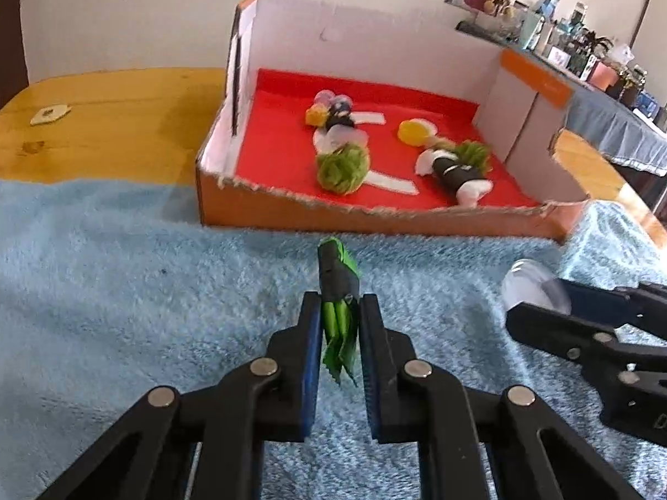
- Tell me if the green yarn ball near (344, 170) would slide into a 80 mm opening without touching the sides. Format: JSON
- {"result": true}
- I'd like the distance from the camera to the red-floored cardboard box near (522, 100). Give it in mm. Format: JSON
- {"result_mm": 295}
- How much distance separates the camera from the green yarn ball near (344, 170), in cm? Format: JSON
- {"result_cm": 21.6}
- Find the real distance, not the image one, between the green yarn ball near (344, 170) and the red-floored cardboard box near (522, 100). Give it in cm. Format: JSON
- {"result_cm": 21.8}
